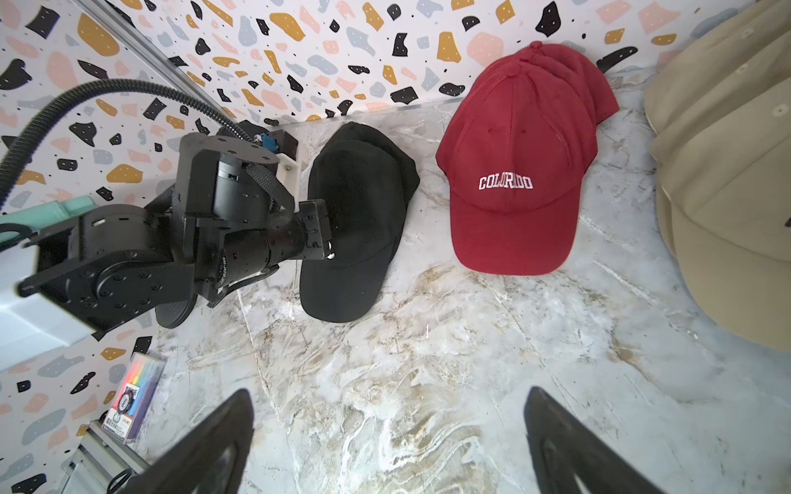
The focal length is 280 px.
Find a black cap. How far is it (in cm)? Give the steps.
Position in the image: (347, 276)
Edges: (318, 318), (379, 132)
Size in pixels = √((379 − 318)² + (318 − 132)²) = 196 px
True size ≈ 31.1 cm
Distance = focal length × true size / size in pixels = 280 × 31.1 / 196 = 44.4 cm
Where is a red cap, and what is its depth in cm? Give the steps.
Position in the image: (517, 150)
Edges: (480, 271), (557, 44)
Size in pixels = √((557 − 480)² + (271 − 44)²) = 240 px
True size ≈ 31.1 cm
Distance = focal length × true size / size in pixels = 280 × 31.1 / 240 = 36.3 cm
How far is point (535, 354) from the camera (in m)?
0.324
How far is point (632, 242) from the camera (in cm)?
32.5
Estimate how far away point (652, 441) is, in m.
0.262
